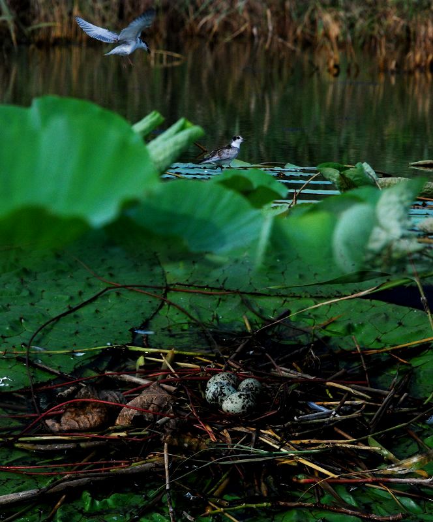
[request] open gripper how much for the speckled egg located at (238,403)? Measure in inches. Number only.
[reply] 1.0
[request] What's the grasp width for the withered leaf located at (87,411)? Measure in inches. Number only.
[reply] 1.6
[request] The speckled egg located at (238,403) — real length? Measure in inches. Number only.
[reply] 1.4
